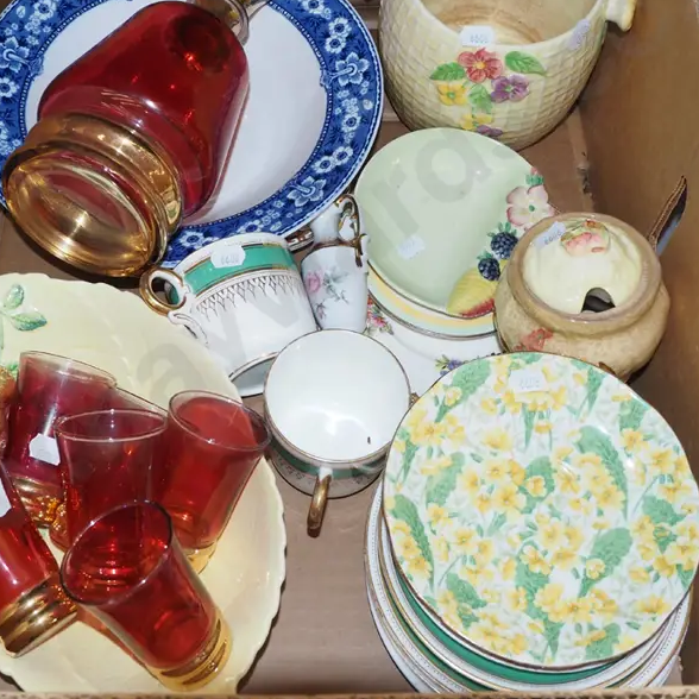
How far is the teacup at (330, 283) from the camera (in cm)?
61.5
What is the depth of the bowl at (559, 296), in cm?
61.4
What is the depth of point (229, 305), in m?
0.55
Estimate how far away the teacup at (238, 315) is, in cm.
57.9
